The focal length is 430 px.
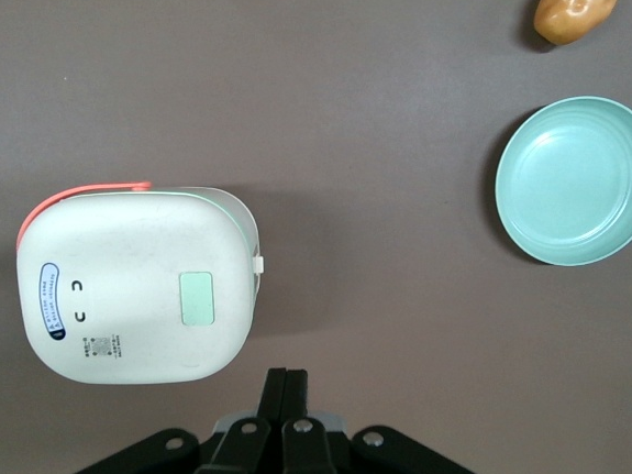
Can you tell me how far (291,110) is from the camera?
1.612 feet

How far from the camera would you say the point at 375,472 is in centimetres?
9.6

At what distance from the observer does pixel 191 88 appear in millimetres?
484

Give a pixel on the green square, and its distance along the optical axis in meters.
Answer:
[197, 299], 0.335 meters

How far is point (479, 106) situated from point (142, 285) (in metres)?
0.42

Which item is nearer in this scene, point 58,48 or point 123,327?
point 123,327

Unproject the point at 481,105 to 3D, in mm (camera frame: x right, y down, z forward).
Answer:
(196, -156, 497)

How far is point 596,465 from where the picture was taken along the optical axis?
58.7cm

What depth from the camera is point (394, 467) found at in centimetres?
9.1

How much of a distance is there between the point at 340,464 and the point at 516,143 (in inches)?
19.22

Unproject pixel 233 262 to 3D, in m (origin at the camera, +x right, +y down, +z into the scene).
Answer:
(-0.066, 0.020, 0.341)

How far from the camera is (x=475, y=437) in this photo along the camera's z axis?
0.57 m

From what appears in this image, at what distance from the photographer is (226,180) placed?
19.80 inches

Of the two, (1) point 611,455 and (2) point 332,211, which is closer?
(2) point 332,211

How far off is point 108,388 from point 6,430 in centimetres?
14.6

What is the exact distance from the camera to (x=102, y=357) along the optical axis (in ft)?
1.12

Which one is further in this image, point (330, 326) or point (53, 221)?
point (330, 326)

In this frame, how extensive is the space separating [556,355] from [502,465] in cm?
17.3
